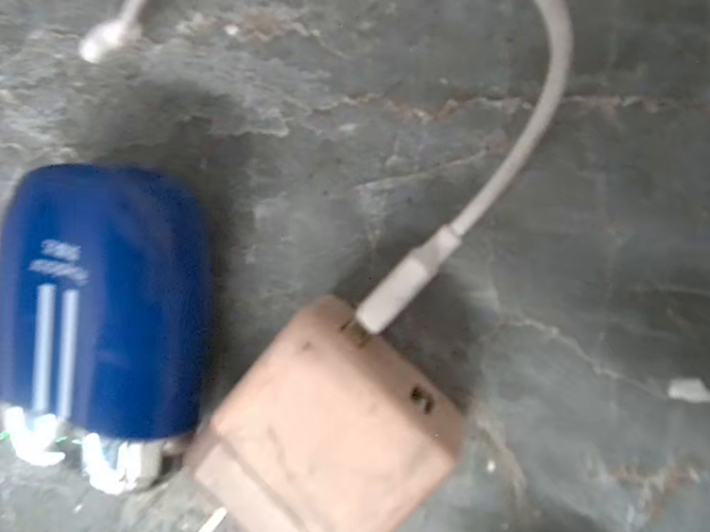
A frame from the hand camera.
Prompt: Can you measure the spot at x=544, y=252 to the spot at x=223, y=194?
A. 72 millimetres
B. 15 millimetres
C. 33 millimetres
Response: A

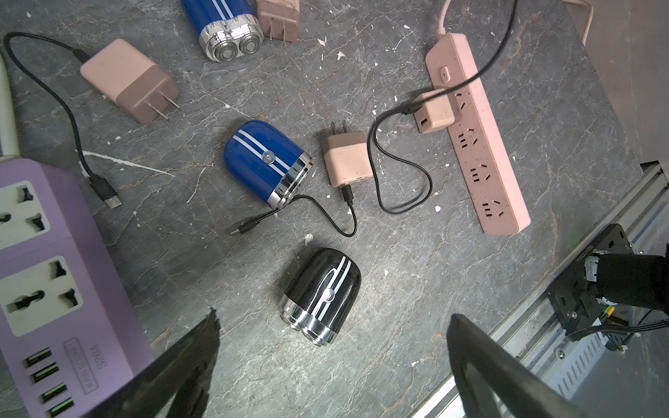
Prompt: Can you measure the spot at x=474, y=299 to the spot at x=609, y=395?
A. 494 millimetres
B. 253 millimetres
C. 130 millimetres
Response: B

